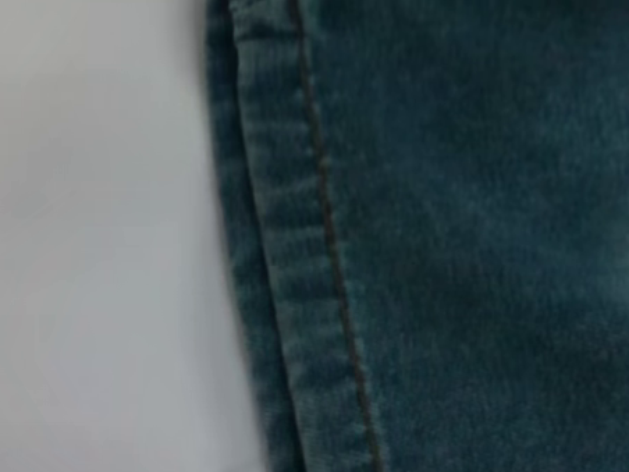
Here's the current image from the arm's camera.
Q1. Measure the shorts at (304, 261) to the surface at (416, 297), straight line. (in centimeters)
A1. About 2.6 centimeters

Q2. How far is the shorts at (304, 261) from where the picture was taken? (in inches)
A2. About 7.4 inches

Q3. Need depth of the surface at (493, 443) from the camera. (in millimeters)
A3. About 183 millimeters

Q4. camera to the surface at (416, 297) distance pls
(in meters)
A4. About 0.187 meters

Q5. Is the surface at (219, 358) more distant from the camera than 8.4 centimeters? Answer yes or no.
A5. Yes

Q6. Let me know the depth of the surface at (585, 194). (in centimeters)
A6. About 19.2 centimeters

